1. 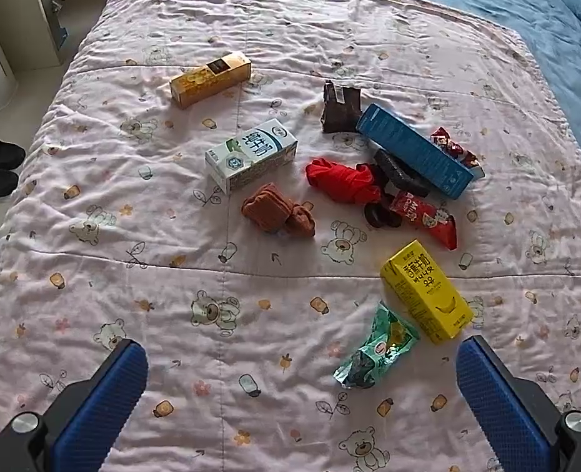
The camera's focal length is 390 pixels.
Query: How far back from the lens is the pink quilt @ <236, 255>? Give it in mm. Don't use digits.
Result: Four hundred fifty millimetres
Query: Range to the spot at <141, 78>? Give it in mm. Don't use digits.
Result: Five hundred sixty-one millimetres
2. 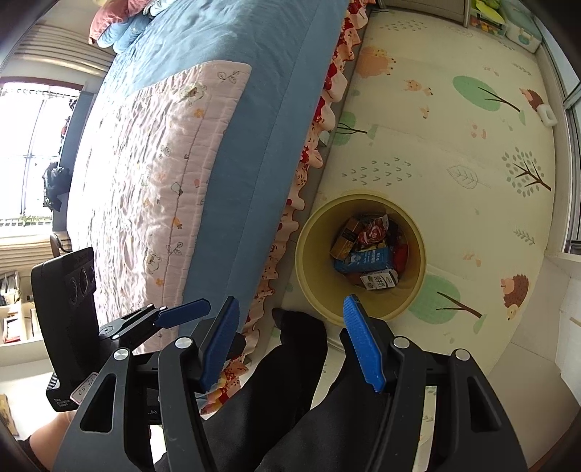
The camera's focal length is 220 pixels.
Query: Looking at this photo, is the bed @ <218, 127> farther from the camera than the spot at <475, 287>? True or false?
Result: False
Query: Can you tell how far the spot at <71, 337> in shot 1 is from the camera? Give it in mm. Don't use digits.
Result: Three hundred seventy-four millimetres
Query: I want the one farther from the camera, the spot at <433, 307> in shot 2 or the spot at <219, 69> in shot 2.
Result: The spot at <433, 307> in shot 2
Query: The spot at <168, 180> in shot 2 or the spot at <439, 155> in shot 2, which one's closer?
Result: The spot at <168, 180> in shot 2
